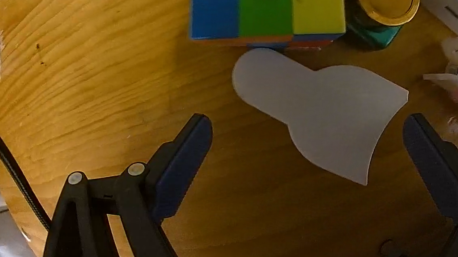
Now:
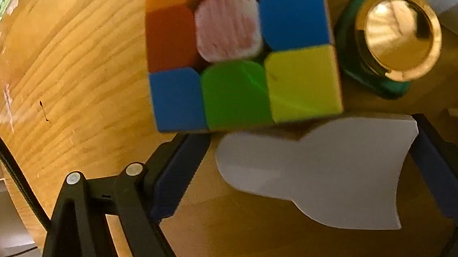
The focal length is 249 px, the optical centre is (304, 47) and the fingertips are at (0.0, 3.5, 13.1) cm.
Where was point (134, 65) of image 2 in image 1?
[151, 7]
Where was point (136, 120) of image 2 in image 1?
[147, 58]
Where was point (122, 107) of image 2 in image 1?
[132, 46]
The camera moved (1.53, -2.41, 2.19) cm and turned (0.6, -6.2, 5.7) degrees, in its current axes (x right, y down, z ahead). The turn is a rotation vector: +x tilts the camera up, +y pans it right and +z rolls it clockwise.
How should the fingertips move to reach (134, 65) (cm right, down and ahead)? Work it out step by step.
Match in image 1: (151, 7)
Lens distortion: too large to triangulate
Depth ≈ 11.5 cm
Right of the camera ≈ -9.5 cm
Down from the camera ≈ 1.0 cm
From the fingertips = (right, down, depth) − fingertips = (-9.5, 1.0, 11.5) − (0.0, 3.5, 13.1) = (-9.5, -2.5, -1.6) cm
Between the fingers? no
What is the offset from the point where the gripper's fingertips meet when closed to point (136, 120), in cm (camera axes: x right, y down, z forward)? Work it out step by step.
Match in image 1: (147, 58)
Lens distortion: too large to triangulate
Depth ≈ 11.2 cm
Right of the camera ≈ -9.4 cm
Down from the camera ≈ 4.1 cm
From the fingertips = (right, down, depth) − fingertips = (-9.4, 4.1, 11.2) − (0.0, 3.5, 13.1) = (-9.4, 0.6, -1.9) cm
Between the fingers? no
